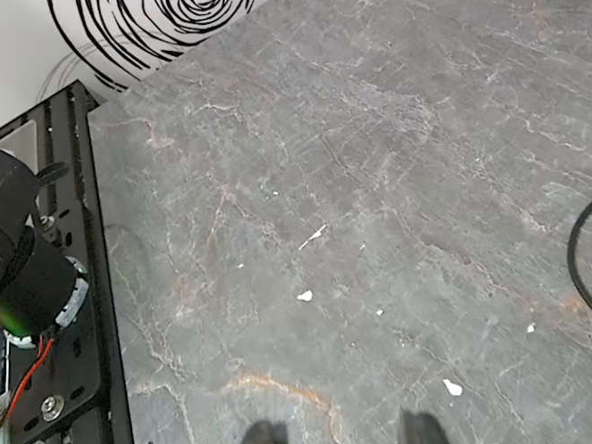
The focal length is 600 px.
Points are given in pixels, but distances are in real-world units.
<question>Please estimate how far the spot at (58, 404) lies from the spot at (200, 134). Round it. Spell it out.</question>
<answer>nine inches</answer>
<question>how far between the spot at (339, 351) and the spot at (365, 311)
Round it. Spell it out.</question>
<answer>one inch</answer>
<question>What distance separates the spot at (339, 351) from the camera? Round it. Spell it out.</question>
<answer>fifteen inches</answer>
